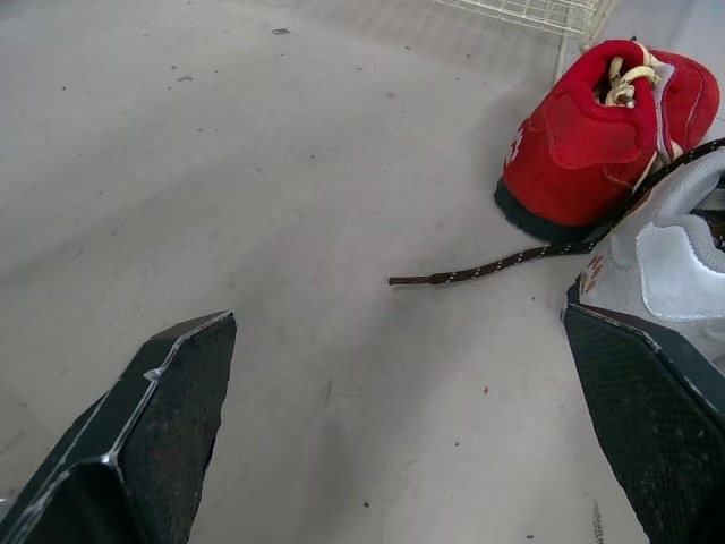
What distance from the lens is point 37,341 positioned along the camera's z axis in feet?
0.491

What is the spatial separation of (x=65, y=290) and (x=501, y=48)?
268mm

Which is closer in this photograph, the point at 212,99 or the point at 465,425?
the point at 465,425

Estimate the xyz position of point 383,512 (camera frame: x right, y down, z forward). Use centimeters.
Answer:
(0.6, 7.0, 12.9)

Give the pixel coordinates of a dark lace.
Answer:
(487,266)

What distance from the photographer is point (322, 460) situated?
0.445ft

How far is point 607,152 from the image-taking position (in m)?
0.172

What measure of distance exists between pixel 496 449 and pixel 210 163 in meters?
0.166

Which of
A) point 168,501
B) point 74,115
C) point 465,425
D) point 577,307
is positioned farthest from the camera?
point 74,115

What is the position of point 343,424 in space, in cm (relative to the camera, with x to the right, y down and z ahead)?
(-0.6, 4.8, 14.2)

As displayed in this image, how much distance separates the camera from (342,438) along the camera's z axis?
0.140 meters

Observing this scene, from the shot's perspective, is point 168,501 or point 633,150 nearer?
point 168,501

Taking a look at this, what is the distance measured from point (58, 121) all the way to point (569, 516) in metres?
0.264

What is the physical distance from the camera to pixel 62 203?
7.20 inches

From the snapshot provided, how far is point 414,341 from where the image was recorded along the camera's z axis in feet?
0.528

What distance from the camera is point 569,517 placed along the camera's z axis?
13.2 centimetres

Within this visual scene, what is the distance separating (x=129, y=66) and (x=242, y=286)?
15.6 cm

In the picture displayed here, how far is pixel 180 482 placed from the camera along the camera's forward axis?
0.231 feet
